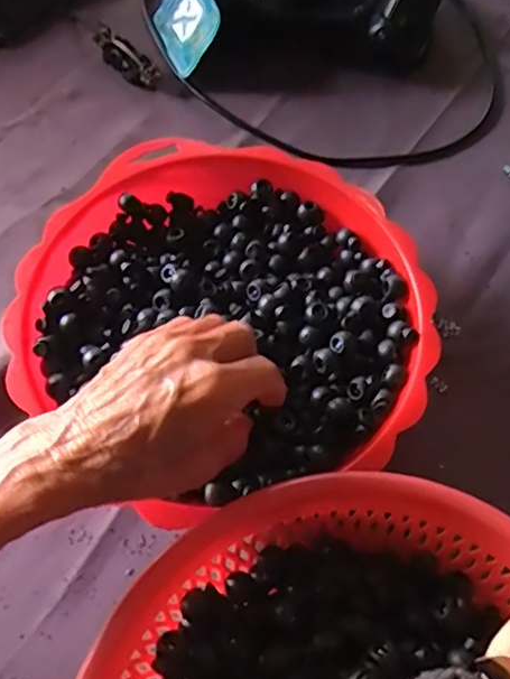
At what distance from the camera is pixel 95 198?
0.41 m

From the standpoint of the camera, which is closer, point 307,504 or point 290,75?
point 307,504

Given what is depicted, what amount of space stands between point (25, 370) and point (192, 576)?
0.15 m

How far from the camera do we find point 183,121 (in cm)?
52.4

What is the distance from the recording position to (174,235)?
0.43m

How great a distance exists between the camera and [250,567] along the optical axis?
1.112 ft

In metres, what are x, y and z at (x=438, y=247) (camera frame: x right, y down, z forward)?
(0.142, -0.072, 0.483)

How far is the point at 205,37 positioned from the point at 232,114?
6.7 cm

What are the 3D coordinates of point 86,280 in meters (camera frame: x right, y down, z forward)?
(-0.104, -0.036, 0.393)

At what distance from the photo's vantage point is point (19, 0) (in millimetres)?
599

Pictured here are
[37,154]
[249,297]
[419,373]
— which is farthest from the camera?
[37,154]

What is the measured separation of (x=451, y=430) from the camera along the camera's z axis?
0.42 m

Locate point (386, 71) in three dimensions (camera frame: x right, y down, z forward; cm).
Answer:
(11.7, -24.0, 55.5)

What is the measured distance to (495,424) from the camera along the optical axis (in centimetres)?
42.2

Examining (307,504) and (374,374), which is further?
(374,374)

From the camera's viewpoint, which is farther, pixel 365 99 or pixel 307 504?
pixel 365 99

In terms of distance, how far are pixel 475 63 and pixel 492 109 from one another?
54 mm

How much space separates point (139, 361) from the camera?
11.71 inches

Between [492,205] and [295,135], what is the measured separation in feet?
0.57

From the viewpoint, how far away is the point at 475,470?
1.348 feet

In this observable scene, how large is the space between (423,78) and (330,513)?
0.41 meters

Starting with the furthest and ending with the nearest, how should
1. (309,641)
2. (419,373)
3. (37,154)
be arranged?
(37,154) > (419,373) > (309,641)

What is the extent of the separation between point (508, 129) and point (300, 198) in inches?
8.91
